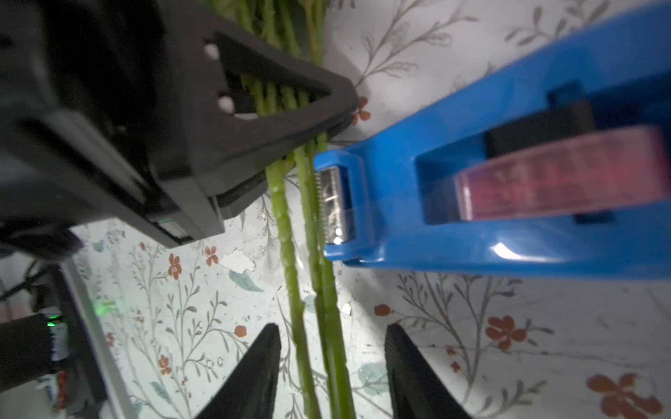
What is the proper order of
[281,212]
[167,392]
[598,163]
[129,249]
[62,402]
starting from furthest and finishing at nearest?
1. [62,402]
2. [129,249]
3. [167,392]
4. [281,212]
5. [598,163]

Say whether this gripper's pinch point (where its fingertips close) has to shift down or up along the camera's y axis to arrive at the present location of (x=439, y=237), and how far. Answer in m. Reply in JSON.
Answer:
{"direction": "up", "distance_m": 0.041}

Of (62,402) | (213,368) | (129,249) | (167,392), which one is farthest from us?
(62,402)

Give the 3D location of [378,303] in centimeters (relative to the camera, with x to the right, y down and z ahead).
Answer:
(2.3, 4.6, 11.8)

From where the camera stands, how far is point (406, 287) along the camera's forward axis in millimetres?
113

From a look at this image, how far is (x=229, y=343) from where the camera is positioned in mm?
163

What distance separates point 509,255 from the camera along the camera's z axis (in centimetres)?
6.3

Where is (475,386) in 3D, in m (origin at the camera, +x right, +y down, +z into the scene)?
(0.061, 0.071, 0.099)

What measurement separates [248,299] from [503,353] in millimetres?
140

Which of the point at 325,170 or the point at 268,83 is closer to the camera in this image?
the point at 325,170

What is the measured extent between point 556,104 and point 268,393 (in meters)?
0.120

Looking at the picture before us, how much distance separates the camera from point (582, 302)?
0.085 metres

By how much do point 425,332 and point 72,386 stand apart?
36.9cm

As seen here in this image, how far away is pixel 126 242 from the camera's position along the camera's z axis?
0.753 feet

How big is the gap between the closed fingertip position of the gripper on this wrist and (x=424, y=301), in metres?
0.045

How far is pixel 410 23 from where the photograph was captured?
116mm

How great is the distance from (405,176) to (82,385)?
368mm

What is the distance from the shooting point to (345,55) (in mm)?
131

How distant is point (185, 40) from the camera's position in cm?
7.6

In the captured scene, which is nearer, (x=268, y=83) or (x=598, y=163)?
(x=598, y=163)

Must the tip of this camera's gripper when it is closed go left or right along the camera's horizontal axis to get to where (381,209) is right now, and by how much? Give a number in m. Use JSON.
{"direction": "right", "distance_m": 0.018}

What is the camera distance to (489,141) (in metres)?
0.061

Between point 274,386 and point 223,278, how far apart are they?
9.3 cm

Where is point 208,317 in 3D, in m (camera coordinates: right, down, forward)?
(-0.092, 0.078, 0.174)

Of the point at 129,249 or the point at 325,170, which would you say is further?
the point at 129,249

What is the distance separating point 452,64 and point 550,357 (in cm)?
11.8

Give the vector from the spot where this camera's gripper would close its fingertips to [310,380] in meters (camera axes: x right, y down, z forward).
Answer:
(-0.010, 0.016, 0.000)
